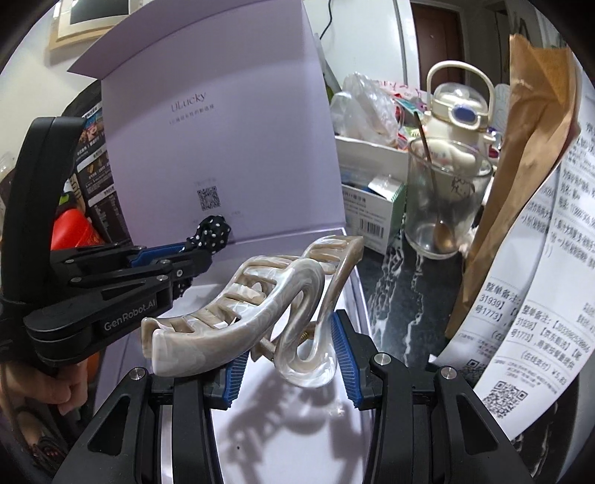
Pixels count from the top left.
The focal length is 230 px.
Measured in 3D, the distance from point 341,147 to point 201,225 is 151 millimetres.
Measured in 3D, the distance from point 124,371 to point 151,298 is 148 millimetres.
Measured in 3D, the distance from point 389,301 to point 298,369 is 131 millimetres.
Point 151,298 sits 94 millimetres from the camera.
